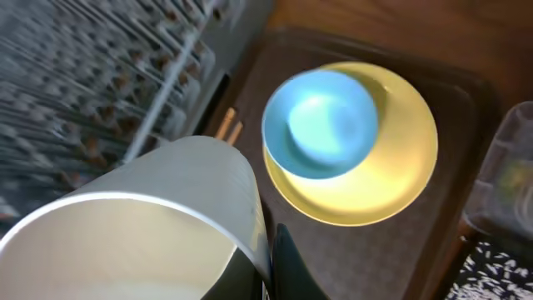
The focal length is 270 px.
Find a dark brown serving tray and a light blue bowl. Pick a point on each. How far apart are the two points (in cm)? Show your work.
Dark brown serving tray: pixel (372, 262), depth: about 28.7 cm
Light blue bowl: pixel (319, 126), depth: about 32.8 cm
Gap in the image plane: about 15.6 cm
Depth gap = 32.8 - 28.7 = 4.1 cm
Distance = sqrt(gap in the image plane^2 + depth gap^2) = sqrt(15.6^2 + 4.1^2) = 16.1 cm
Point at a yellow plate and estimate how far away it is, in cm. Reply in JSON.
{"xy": [354, 199], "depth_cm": 30.1}
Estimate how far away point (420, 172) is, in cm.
27.7
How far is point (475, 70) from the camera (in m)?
0.294
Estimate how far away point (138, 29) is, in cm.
43.3
